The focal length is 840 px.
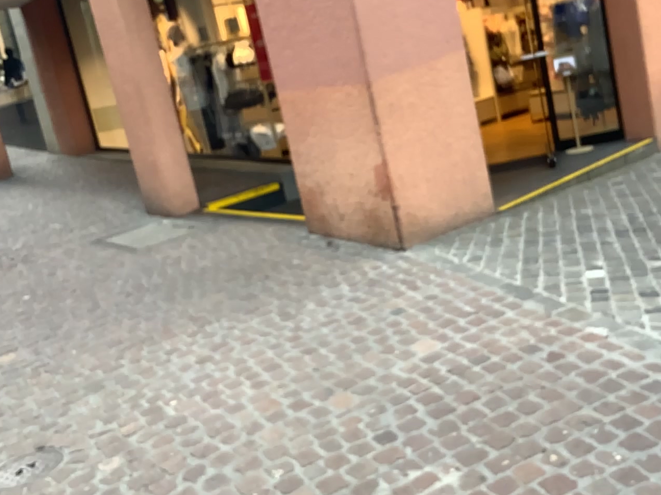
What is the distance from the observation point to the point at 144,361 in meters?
4.20

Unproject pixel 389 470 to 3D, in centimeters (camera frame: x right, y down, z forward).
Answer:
(20, 73, 279)

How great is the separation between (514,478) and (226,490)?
98 cm

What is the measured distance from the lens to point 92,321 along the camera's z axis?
495cm

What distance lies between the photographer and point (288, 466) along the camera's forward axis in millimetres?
2960

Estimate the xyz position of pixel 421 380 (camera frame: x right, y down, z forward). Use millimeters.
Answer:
(363, 531, 3367)

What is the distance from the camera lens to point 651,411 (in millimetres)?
2752

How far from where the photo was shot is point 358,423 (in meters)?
3.14

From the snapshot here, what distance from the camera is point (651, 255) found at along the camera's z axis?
4307 millimetres

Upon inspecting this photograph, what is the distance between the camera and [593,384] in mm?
3016

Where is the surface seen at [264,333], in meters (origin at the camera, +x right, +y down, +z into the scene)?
(-0.32, 0.43, 4.22)

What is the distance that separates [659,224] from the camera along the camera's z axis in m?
4.87

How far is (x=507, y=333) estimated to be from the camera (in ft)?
11.9

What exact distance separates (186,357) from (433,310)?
3.98 feet

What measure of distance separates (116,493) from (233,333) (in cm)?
135
